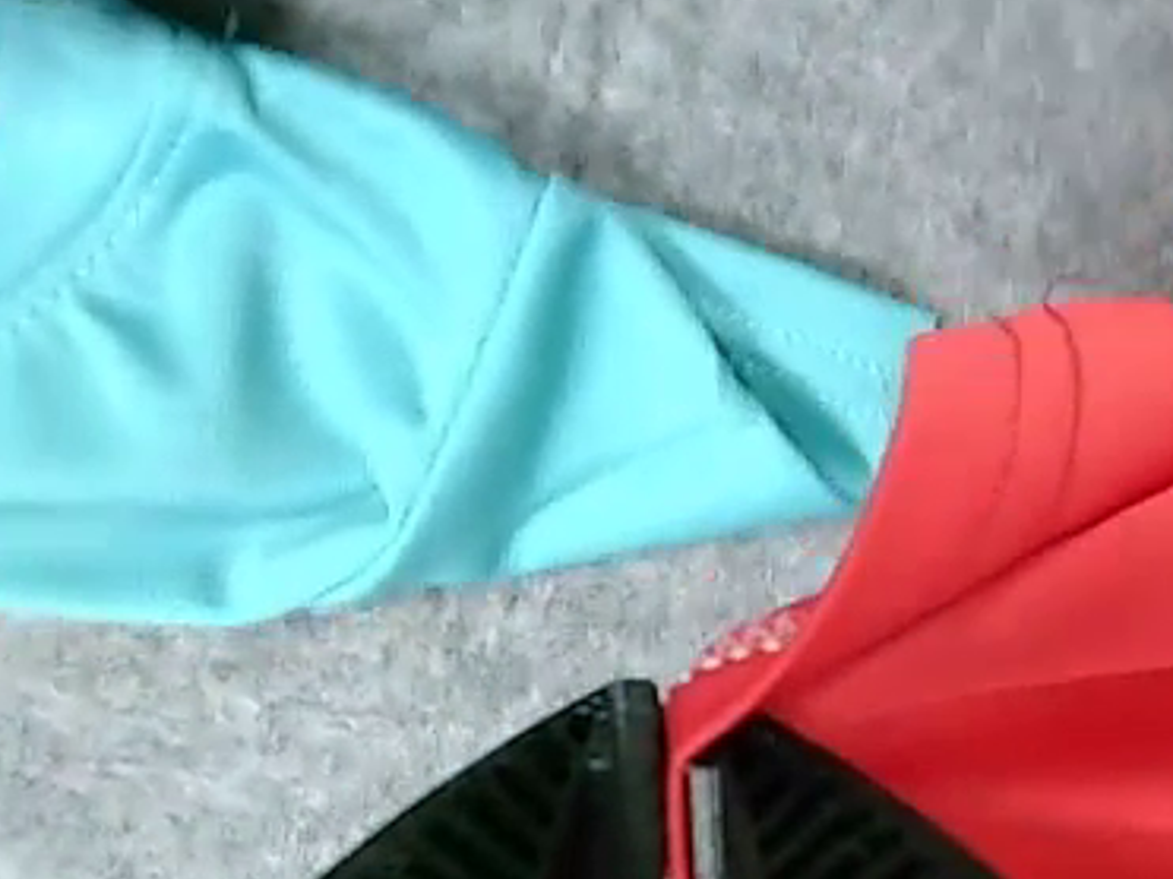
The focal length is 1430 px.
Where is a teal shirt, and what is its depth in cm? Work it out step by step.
Location: (229, 339)
Edges: (288, 608), (347, 80)
Apparent size = sqrt((347 - 288)^2 + (608 - 80)^2) = 531 px
True size ≈ 7.6 cm
Distance = focal length * true size / apparent size = 1430 * 7.6 / 531 = 20.5 cm
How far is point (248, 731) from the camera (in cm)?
24.2
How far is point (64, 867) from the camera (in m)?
0.254
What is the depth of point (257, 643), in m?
0.235
